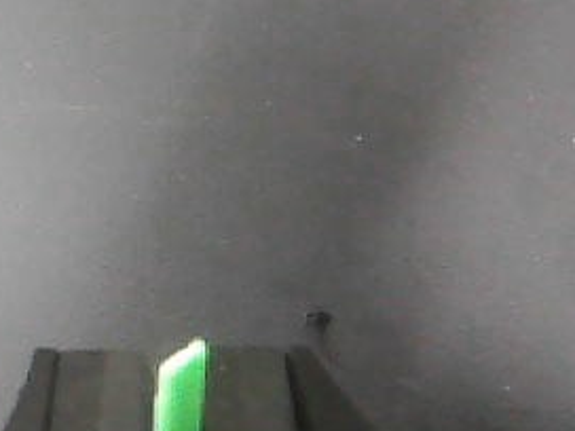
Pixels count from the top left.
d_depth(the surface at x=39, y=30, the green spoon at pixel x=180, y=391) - 10.0 centimeters
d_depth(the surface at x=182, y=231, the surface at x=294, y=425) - 9.1 centimeters
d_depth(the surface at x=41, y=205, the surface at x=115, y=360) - 8.8 centimeters
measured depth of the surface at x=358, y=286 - 18.8 centimeters
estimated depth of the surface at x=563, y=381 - 18.2 centimeters
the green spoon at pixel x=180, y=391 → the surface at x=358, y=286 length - 8.7 centimeters
